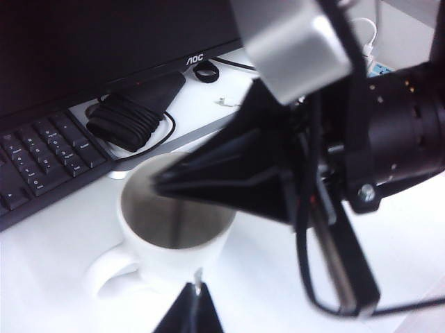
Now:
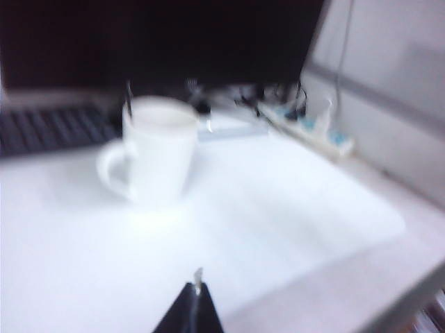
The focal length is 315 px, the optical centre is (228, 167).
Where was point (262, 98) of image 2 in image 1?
hidden
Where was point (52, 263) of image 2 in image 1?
out of view
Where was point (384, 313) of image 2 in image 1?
out of view
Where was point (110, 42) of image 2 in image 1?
[62, 53]
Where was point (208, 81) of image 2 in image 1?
[216, 56]
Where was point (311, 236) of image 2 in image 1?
[384, 281]
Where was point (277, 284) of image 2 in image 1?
out of view
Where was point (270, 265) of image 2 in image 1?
out of view
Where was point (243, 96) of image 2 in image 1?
hidden
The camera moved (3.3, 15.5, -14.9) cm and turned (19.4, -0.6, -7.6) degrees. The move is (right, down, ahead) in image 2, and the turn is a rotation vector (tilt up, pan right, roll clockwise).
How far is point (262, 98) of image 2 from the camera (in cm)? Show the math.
Match in image 1: hidden, so can't triangulate
Depth ≈ 86.3 cm
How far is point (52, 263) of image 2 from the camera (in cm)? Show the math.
Match in image 1: out of view, so can't triangulate
Depth ≈ 30.1 cm
